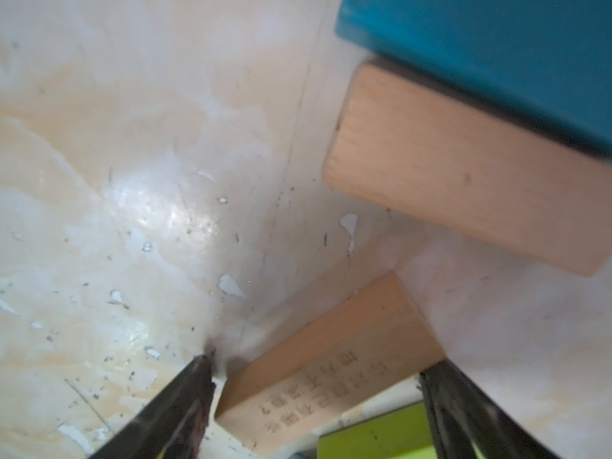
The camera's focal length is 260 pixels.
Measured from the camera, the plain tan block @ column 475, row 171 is 5.6 cm away.
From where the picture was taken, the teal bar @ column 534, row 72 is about 4.8 cm away.
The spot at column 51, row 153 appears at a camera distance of 7.3 cm.
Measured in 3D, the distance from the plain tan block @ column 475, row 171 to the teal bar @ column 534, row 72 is 2.0 cm.
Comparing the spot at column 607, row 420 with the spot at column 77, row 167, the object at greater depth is the spot at column 607, row 420.
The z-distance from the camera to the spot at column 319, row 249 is 8.0 cm.
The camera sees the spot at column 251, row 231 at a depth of 7.9 cm.
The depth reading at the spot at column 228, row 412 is 8.9 cm.
